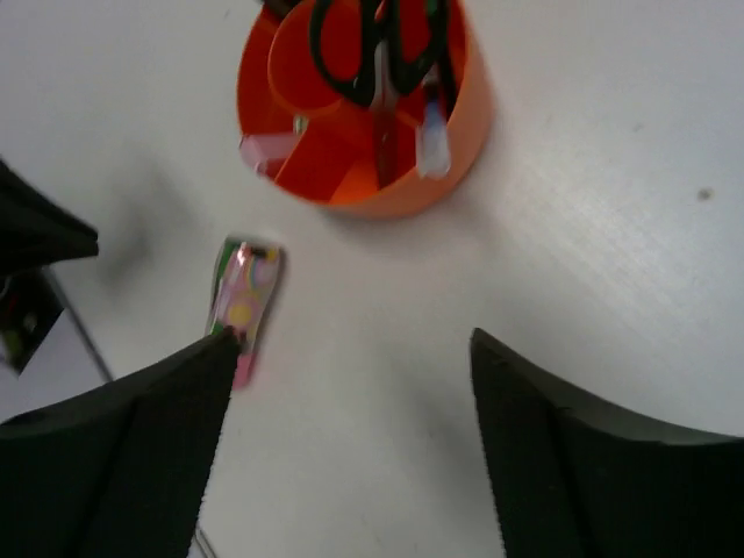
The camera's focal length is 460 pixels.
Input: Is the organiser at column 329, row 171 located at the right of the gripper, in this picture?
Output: No.
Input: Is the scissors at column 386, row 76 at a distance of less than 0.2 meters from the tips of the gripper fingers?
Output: Yes.
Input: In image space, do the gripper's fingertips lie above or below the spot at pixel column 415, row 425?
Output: Above.
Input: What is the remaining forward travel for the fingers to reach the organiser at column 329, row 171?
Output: 0.174 meters.
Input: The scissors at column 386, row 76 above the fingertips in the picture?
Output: Yes.
